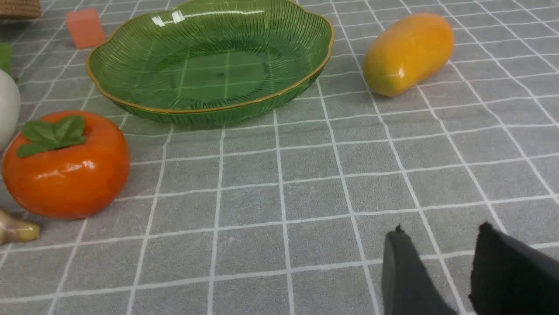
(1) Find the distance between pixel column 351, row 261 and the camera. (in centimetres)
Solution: 25.0
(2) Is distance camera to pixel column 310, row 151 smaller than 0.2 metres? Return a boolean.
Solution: False
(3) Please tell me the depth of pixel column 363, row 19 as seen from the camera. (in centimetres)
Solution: 51.2
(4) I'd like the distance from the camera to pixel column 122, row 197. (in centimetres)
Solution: 30.5
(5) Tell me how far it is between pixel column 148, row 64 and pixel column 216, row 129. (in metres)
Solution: 0.151
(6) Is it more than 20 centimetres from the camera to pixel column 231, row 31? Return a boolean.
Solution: True
